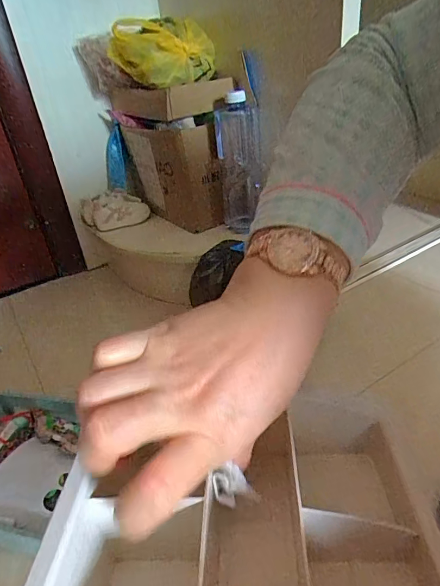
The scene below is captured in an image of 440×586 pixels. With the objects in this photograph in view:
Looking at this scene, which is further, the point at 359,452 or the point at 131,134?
the point at 131,134

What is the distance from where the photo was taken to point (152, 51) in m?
0.745

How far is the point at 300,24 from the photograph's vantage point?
1.780 feet

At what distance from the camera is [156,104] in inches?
37.12

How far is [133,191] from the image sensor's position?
1.089 m

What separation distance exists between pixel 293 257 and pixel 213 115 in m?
0.647

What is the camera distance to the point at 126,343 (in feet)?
0.701

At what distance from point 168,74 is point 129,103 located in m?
0.238

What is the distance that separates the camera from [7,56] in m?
0.922

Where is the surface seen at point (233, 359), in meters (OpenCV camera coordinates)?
(0.007, 0.035, 0.208)

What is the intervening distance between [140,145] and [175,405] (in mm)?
870

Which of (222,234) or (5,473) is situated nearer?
(5,473)

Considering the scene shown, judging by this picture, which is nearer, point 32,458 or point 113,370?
point 113,370

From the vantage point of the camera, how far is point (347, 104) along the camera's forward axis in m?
0.261

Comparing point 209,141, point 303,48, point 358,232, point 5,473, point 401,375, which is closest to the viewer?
point 358,232

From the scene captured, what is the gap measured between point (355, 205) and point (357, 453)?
18.1cm

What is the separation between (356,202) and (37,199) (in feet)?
3.360

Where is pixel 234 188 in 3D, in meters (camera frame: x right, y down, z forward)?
(0.032, -0.227, 0.852)

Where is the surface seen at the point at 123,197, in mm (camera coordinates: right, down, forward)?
(-247, -245, 1007)

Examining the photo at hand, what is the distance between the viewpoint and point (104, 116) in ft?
3.298

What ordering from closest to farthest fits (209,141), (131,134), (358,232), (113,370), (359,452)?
(113,370) → (358,232) → (359,452) → (209,141) → (131,134)

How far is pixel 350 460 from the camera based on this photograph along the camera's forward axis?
290mm

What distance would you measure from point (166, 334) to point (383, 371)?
56.5 centimetres
